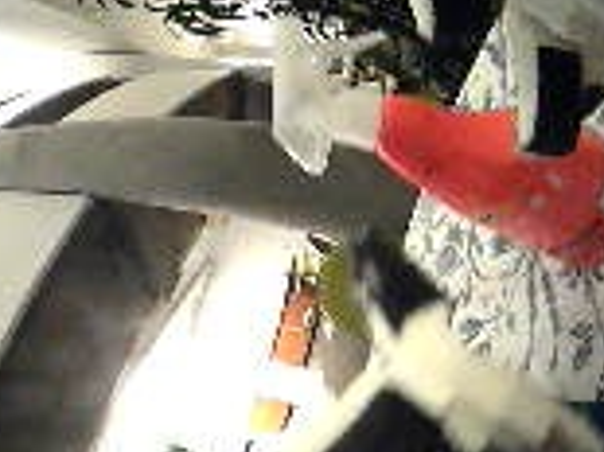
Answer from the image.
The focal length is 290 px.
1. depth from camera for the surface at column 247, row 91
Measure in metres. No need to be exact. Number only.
4.48
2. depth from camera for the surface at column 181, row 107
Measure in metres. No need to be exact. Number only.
2.72
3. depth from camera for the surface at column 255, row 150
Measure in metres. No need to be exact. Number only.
1.65
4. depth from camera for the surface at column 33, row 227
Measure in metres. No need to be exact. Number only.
1.51
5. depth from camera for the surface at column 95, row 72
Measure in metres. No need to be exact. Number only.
4.35
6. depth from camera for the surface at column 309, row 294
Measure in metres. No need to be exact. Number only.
5.13
